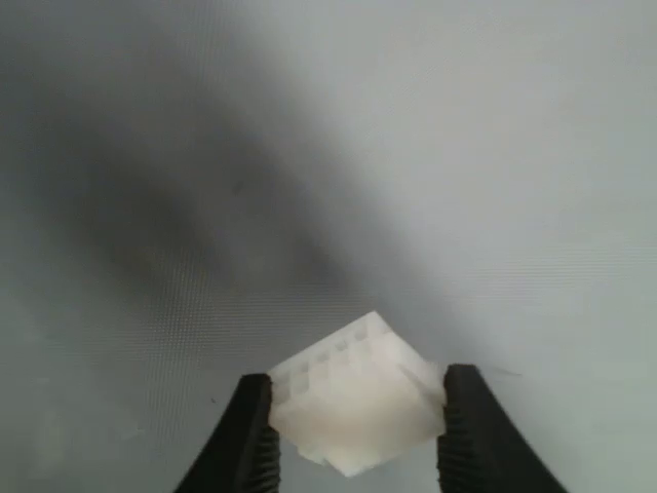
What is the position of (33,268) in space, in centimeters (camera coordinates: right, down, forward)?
(-7.0, 0.5, 15.0)

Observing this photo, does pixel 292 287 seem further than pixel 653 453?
No

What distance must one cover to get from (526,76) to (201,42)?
0.236ft

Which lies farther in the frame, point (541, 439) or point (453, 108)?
point (541, 439)

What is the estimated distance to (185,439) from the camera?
17.2cm

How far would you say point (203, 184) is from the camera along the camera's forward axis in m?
0.145

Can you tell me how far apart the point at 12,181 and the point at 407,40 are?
93 mm

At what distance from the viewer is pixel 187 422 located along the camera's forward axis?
17.0 cm

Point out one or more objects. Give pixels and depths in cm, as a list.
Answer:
- white terminal (354, 400): 11.4 cm

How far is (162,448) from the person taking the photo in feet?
0.567

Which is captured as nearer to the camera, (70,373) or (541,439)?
(70,373)

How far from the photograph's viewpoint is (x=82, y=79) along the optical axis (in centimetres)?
13.4

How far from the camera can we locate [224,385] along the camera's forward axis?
16.7 cm

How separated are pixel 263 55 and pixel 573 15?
0.068 meters

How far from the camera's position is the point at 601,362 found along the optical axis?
174 mm

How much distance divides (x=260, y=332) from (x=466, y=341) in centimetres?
5.5

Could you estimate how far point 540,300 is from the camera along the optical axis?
165mm

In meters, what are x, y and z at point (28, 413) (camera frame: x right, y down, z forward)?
(-0.079, 0.044, 0.165)
